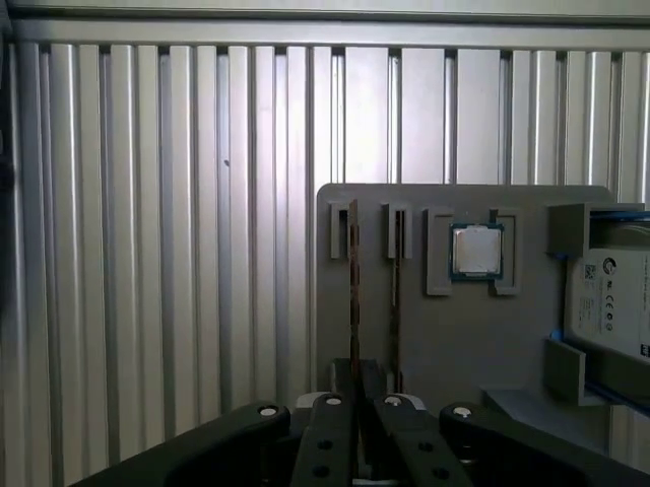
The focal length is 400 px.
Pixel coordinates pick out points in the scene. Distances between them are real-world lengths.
Please give distance of pixel <598, 329> from pixel <28, 42>. A rough figure will do.

Roughly 41 centimeters.

is the hard drive closer than 10 centimeters to the camera
Write 1 for yes and 0 for no. If it isn't there, say "skip".

0

Quick sanity check: pixel <129, 391> more than 60 centimeters out from the camera? Write 1 for yes and 0 for no.

0

Find a square silver processor chip and give the pixel. If it isn't there, say "skip".

<476, 251>

Give the pixel coordinates of the fixture plate. If it isn't there, say "skip".

<437, 336>

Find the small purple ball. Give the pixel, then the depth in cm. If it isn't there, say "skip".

skip

